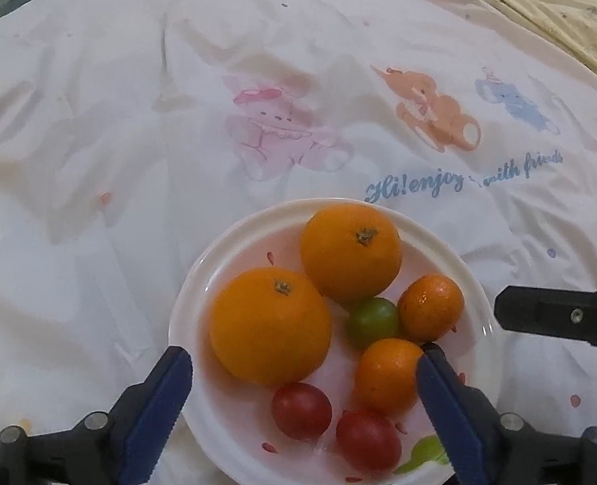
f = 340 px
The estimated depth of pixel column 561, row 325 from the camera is 10 centimeters.
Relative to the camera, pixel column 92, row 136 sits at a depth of 25 centimeters.
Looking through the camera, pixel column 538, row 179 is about 28 centimeters away.
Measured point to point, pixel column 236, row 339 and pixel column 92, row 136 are 23 centimeters apart.
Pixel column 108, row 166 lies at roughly 23 centimeters from the camera.
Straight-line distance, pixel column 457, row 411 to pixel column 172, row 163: 24 centimeters.
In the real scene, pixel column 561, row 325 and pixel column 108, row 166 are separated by 30 centimeters, point to point.
